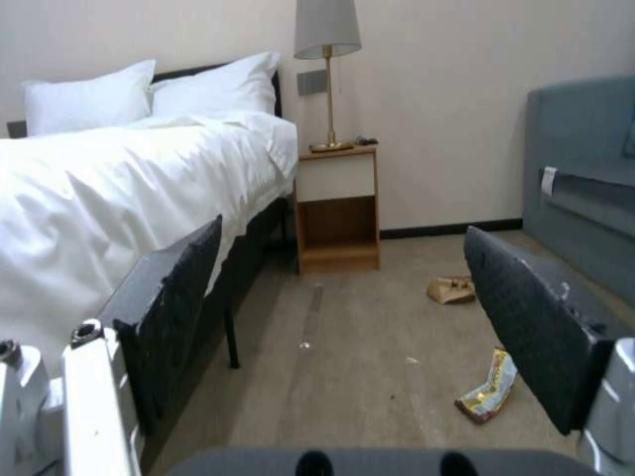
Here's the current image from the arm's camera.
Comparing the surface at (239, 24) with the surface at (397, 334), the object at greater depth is the surface at (239, 24).
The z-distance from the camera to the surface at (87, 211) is thirty-seven centimetres.
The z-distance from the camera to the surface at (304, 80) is one hundred seventy-nine centimetres.
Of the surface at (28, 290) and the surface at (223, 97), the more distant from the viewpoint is the surface at (223, 97).
